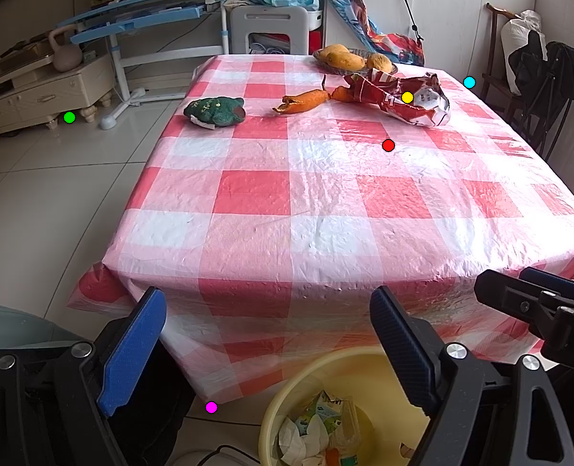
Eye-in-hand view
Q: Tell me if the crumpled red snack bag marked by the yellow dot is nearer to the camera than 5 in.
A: No.
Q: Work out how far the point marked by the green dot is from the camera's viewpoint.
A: 50.0 in.
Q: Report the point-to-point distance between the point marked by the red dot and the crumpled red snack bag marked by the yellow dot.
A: 3.7 in.
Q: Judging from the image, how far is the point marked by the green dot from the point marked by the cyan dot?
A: 88.4 in.
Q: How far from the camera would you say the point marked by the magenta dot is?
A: 18.4 in.
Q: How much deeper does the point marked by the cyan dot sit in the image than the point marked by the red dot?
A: 35.9 in.
